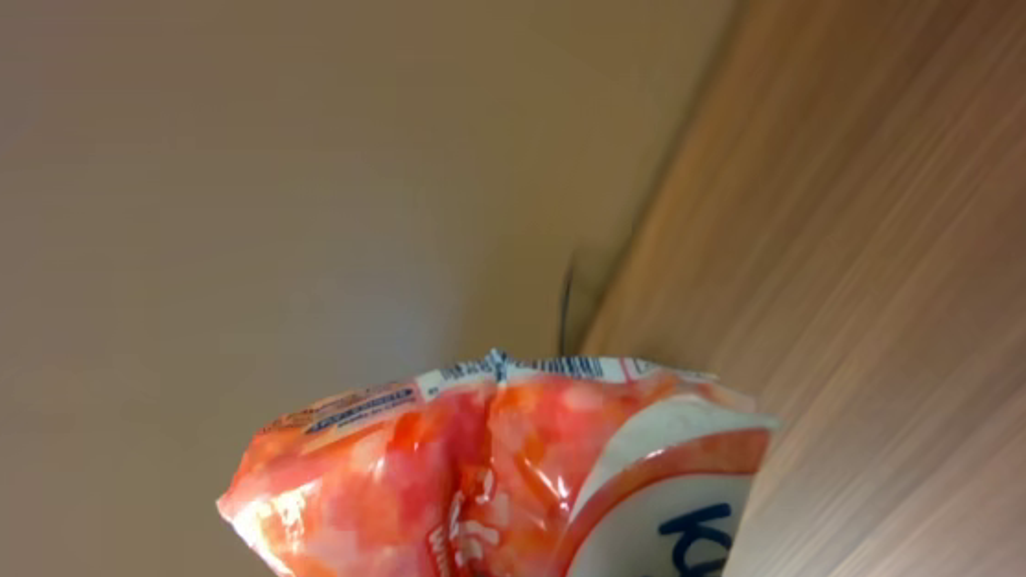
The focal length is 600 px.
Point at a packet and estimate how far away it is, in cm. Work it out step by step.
Pixel: (487, 506)
Opposite edges: (220, 506), (743, 506)
Size in pixels = 743 - 220 = 523 px
Real size ≈ 6.0 cm
Depth = focal length * real size / size in pixels = 600 * 6.0 / 523 = 6.9 cm
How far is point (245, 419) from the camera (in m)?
0.35
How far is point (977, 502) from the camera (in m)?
0.29
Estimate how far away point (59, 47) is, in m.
0.21
